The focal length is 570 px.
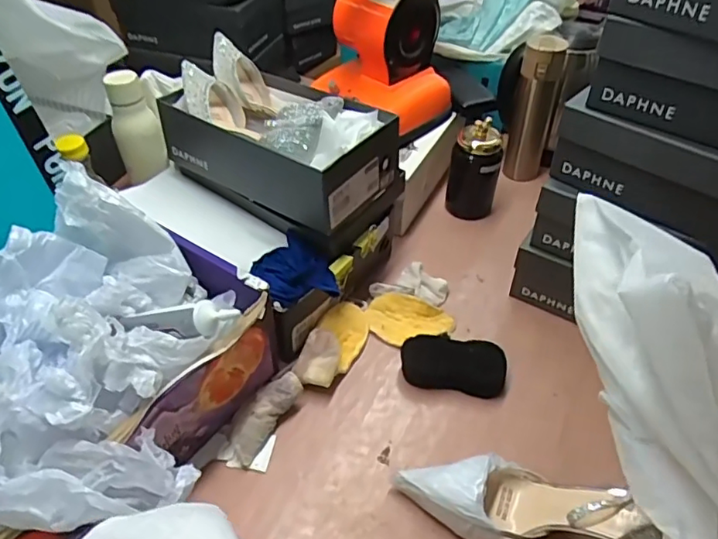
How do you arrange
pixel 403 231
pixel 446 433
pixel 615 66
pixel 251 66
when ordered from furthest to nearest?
pixel 403 231 > pixel 251 66 > pixel 446 433 > pixel 615 66

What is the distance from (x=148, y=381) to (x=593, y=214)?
1.288ft

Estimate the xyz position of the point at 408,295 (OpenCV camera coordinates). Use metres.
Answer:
(0.068, 0.035, 0.769)

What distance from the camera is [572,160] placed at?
64.9 centimetres

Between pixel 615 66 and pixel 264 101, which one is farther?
pixel 264 101

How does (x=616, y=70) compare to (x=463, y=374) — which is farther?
(x=463, y=374)

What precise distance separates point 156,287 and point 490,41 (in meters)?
0.75

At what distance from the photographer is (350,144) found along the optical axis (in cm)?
64.9

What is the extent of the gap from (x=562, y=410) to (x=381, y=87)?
0.54m

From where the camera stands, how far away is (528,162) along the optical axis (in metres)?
1.07

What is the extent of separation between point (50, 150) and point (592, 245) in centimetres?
58.9

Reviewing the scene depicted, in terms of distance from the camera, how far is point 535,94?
927 mm

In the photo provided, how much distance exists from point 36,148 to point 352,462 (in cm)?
50.0

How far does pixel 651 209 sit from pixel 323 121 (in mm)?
382

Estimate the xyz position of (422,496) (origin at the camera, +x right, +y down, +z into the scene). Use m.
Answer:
(0.064, 0.229, 0.573)

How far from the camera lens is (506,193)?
0.96 m

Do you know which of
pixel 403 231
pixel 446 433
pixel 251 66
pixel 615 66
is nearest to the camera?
pixel 615 66

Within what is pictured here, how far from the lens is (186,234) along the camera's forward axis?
0.79m

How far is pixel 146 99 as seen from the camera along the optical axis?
0.81m

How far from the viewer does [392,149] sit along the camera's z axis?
73.3 centimetres

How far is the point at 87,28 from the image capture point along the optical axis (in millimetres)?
810

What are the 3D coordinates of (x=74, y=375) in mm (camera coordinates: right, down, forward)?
(-259, 97, 517)

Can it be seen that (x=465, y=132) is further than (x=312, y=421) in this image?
Yes
